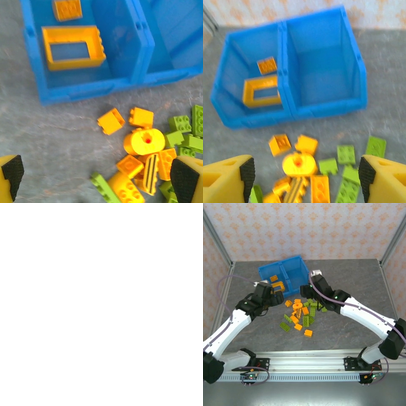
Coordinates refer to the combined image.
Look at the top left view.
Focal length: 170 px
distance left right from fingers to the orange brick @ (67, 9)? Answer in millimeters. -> Roughly 57 mm to the left.
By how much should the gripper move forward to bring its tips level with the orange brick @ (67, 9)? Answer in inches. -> 11.1 in or so.
